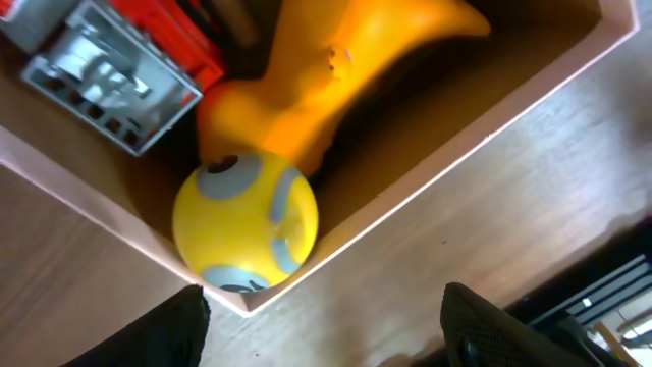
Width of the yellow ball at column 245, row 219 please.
0.06 m
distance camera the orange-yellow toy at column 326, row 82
0.14 m
